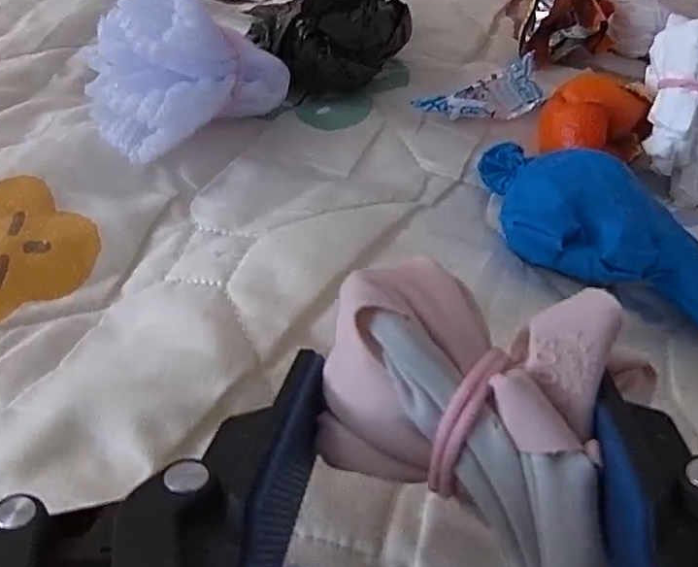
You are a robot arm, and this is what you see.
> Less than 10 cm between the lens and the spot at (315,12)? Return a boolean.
false
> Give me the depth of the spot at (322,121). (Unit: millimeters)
252
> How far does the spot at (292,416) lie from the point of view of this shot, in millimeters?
99
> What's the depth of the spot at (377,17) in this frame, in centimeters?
25
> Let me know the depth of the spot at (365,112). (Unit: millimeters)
259
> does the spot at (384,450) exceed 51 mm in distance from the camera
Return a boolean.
true
